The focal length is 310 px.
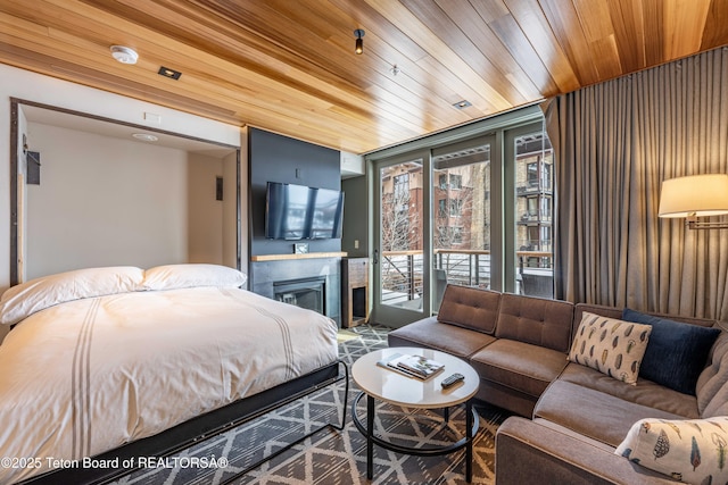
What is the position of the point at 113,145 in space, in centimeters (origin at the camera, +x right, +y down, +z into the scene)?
(-260, -100, 323)

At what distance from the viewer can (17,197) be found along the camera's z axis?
2348 mm

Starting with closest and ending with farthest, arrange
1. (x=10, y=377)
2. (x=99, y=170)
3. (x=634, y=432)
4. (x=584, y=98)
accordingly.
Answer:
(x=634, y=432), (x=10, y=377), (x=584, y=98), (x=99, y=170)

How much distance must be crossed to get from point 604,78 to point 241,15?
271cm

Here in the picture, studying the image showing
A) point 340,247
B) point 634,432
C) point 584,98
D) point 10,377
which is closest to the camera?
point 634,432

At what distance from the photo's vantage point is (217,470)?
1.77 meters

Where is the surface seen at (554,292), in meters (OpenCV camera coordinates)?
(1.73, 0.46, 2.84)

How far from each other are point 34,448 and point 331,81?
8.65 ft

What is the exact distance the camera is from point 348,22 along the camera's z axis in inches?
71.2

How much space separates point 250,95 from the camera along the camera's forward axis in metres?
2.77

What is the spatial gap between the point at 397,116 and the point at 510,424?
2.88 meters

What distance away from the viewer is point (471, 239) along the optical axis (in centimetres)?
367

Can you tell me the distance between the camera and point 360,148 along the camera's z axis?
4.43 m

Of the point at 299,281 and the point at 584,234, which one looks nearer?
the point at 584,234

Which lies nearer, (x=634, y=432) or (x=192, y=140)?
(x=634, y=432)

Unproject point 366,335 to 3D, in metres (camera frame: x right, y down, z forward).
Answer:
(0.04, 1.25, 4.20)

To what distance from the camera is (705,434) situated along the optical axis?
905 mm

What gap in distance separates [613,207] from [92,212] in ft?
15.6

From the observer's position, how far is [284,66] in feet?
7.54

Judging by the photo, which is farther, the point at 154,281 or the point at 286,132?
the point at 286,132

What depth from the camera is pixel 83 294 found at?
2.39 m

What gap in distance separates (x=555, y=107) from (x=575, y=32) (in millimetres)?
982

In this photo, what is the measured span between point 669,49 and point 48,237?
16.9ft
